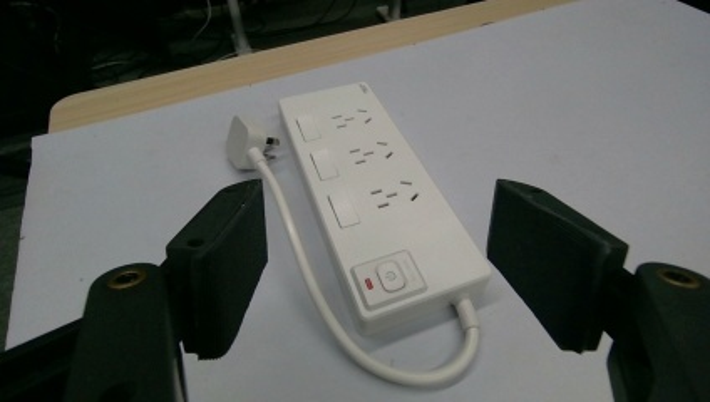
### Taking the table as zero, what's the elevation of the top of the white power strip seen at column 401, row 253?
2.7 cm

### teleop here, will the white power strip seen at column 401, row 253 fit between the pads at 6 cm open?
no

